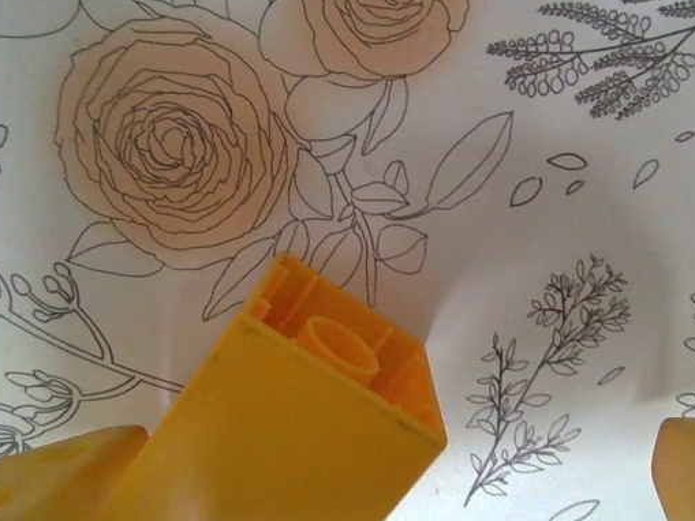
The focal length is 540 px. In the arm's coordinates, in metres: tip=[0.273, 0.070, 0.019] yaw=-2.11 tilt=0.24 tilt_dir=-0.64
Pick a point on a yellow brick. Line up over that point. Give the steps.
Yellow brick: pixel (273, 445)
Where the gripper would land: (404, 423)
Offset right in the picture ≈ -0.017 m
Offset up in the picture ≈ 0.017 m (as if seen from straight overhead; perspective puts the point's pixel below the landing spot)
Picture right, in the arm's axes = (cos(yaw), sin(yaw)) = (cos(-2.11), sin(-2.11)) = (-0.513, -0.858)
Picture up, in the arm's axes = (-sin(yaw), cos(yaw)) = (0.858, -0.513)
Move = offset right × picture right + offset up × picture up = -0.017 × (-0.513, -0.858) + 0.017 × (0.858, -0.513) = (0.023, 0.006) m
Target = tip + move = (0.273, 0.070) + (0.023, 0.006) = (0.296, 0.076) m
Distance to move = √(0.023² + 0.006²) = 0.024 m
Lined up before the move (within 0.02 m)? 0.024 ≥ 0.02, so no
